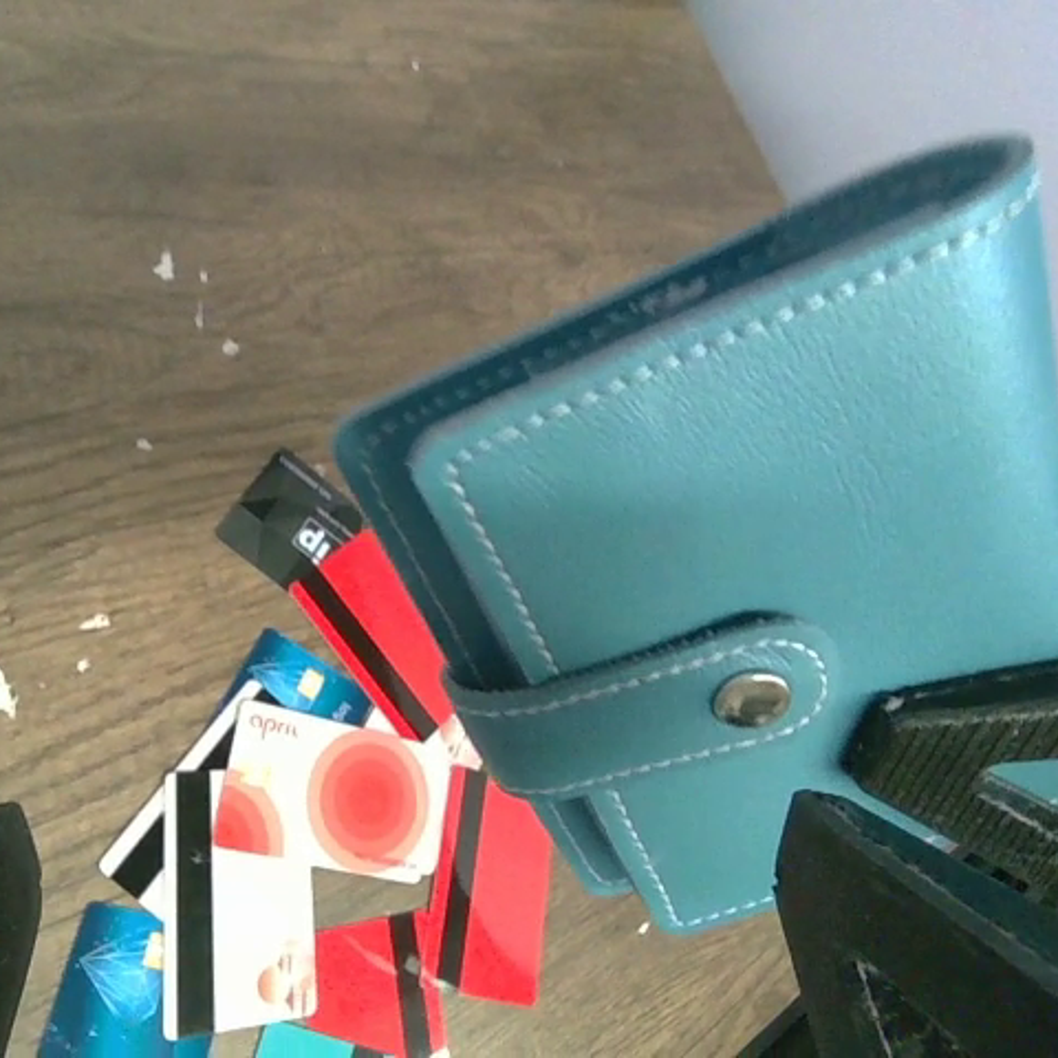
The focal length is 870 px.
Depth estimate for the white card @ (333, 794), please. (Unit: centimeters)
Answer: about 33.3 centimeters
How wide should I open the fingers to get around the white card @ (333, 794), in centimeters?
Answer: about 5.3 centimeters
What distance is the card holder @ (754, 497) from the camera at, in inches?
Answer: about 3.9 inches
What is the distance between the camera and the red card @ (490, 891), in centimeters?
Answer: about 35.2 centimeters
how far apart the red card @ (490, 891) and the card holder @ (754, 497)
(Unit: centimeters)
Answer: about 29.4 centimeters
